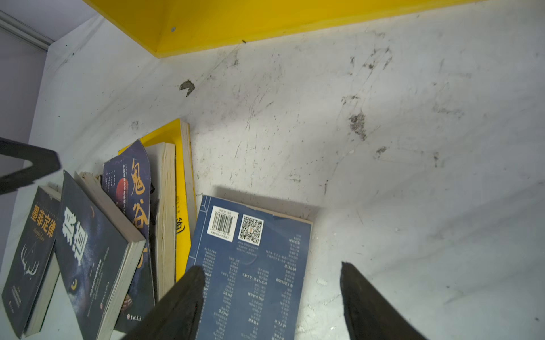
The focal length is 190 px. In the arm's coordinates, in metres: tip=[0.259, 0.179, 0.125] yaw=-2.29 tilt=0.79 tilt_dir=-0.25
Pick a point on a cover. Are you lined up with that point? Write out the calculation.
Cover: pixel (250, 246)
Where the gripper would land, going straight down: (308, 243)
Error right in the image ≈ -0.060 m
Error up in the image ≈ -0.005 m
Image right, in the arm's axes = (cos(yaw), sin(yaw)) = (cos(-2.29), sin(-2.29)) = (-0.659, -0.752)
Image up, in the arm's axes = (-sin(yaw), cos(yaw)) = (0.752, -0.659)
Move = error right · image right + error up · image up = -0.060 · (-0.659, -0.752) + (-0.005) · (0.752, -0.659) = (0.036, 0.048) m
New position = tip + move = (0.259, 0.179) + (0.036, 0.048) = (0.295, 0.227) m
Length of the move = √(0.036² + 0.048²) = 0.060 m
Lined up (within 0.02 m)? 0.060 ≥ 0.02, so no
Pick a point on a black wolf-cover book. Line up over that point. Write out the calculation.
Black wolf-cover book: pixel (91, 244)
Where the gripper would land, going straight down: (308, 243)
Error right in the image ≈ -0.284 m
Error up in the image ≈ -0.012 m
Image right, in the arm's axes = (cos(yaw), sin(yaw)) = (cos(-2.29), sin(-2.29)) = (-0.659, -0.752)
Image up, in the arm's axes = (-sin(yaw), cos(yaw)) = (0.752, -0.659)
Move = error right · image right + error up · image up = -0.284 · (-0.659, -0.752) + (-0.012) · (0.752, -0.659) = (0.178, 0.221) m
New position = tip + move = (0.259, 0.179) + (0.178, 0.221) = (0.437, 0.400) m
Length of the move = √(0.178² + 0.221²) = 0.284 m
Lined up to begin with (within 0.02 m)? 0.284 ≥ 0.02, so no
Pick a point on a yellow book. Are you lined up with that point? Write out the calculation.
Yellow book: pixel (173, 133)
Where the gripper would land, going straight down: (308, 243)
Error right in the image ≈ -0.182 m
Error up in the image ≈ 0.129 m
Image right, in the arm's axes = (cos(yaw), sin(yaw)) = (cos(-2.29), sin(-2.29)) = (-0.659, -0.752)
Image up, in the arm's axes = (-sin(yaw), cos(yaw)) = (0.752, -0.659)
Move = error right · image right + error up · image up = -0.182 · (-0.659, -0.752) + 0.129 · (0.752, -0.659) = (0.217, 0.052) m
New position = tip + move = (0.259, 0.179) + (0.217, 0.052) = (0.476, 0.231) m
Length of the move = √(0.217² + 0.052²) = 0.223 m
Lined up (within 0.02 m)? 0.223 ≥ 0.02, so no
